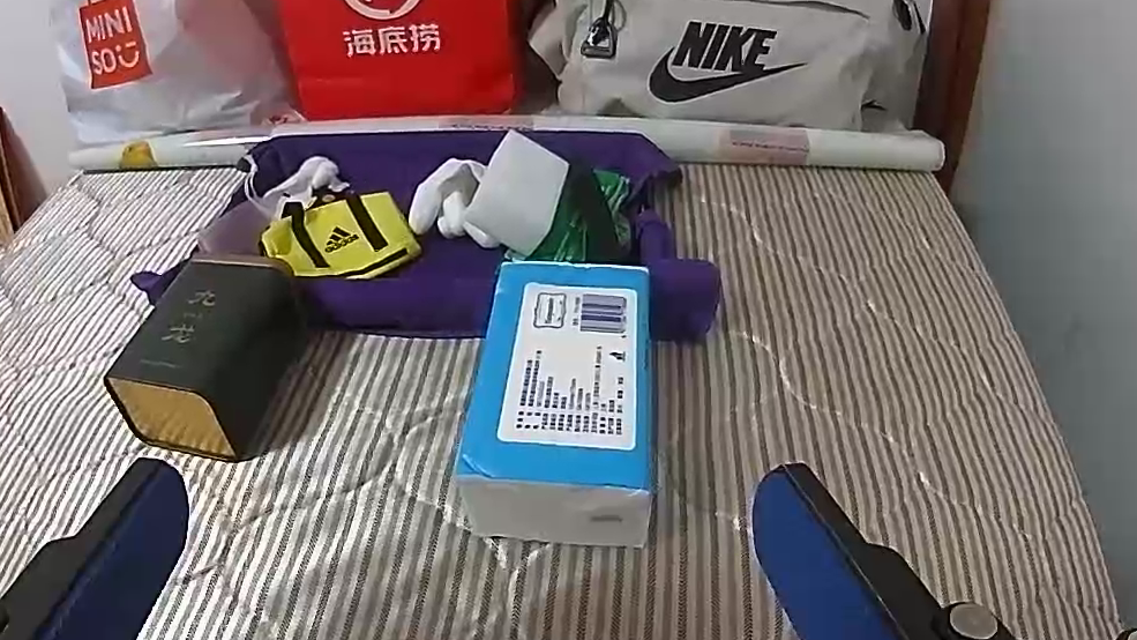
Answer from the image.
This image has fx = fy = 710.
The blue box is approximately 88 millimetres in width.
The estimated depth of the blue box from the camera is 324 millimetres.
